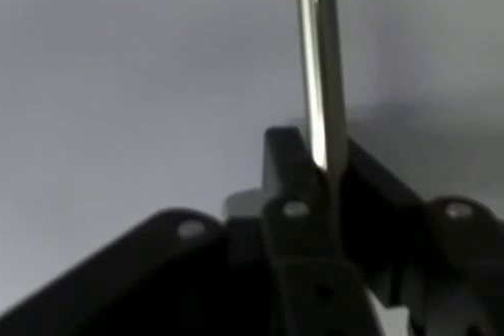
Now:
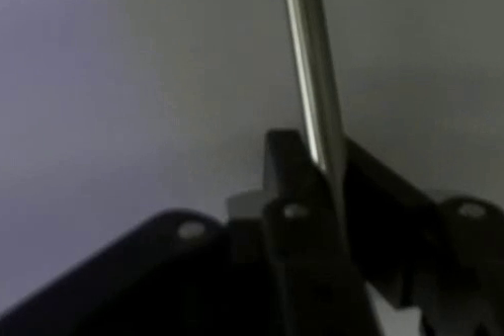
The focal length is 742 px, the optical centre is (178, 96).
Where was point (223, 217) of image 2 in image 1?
moved
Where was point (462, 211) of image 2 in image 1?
on the gripper
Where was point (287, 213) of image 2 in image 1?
on the gripper
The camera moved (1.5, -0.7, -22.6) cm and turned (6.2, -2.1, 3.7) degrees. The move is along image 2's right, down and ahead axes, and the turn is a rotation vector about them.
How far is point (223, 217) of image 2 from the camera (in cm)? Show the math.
In image 1: it moved, so can't triangulate
Depth by eye ≈ 17.4 cm
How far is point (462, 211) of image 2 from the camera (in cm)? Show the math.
In image 1: it moves with the camera, so can't triangulate
Depth by eye ≈ 12.7 cm
